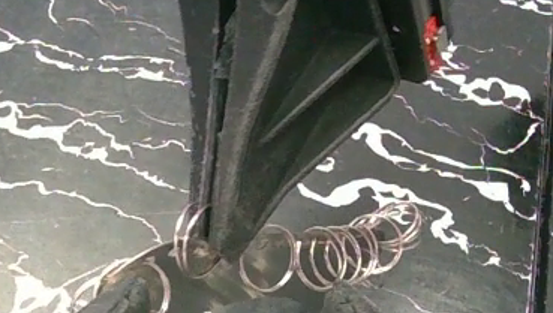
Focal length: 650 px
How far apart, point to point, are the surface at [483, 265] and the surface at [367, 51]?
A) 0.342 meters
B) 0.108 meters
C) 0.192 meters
C
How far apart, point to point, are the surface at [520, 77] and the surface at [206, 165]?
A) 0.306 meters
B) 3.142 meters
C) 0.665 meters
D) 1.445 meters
A
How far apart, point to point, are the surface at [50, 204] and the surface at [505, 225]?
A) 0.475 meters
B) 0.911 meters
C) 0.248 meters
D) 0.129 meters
C
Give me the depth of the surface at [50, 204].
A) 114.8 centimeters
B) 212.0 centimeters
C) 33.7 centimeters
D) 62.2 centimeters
C
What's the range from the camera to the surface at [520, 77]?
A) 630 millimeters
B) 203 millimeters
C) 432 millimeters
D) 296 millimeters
C
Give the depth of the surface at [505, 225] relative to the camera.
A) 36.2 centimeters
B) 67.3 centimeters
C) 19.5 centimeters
A
